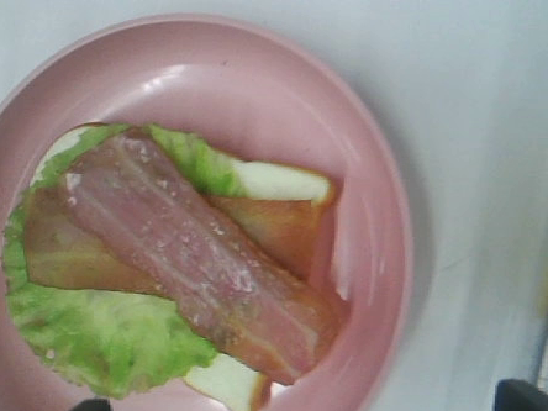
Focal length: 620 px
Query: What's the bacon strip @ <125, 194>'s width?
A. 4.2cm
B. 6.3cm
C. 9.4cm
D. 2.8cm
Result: A
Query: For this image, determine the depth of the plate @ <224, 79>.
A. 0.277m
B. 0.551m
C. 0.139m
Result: A
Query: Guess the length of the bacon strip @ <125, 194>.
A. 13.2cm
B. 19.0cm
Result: A
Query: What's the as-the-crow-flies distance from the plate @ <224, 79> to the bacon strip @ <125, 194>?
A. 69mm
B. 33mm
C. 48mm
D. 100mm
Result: A
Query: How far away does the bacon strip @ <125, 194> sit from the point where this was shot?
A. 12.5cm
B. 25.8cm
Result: B
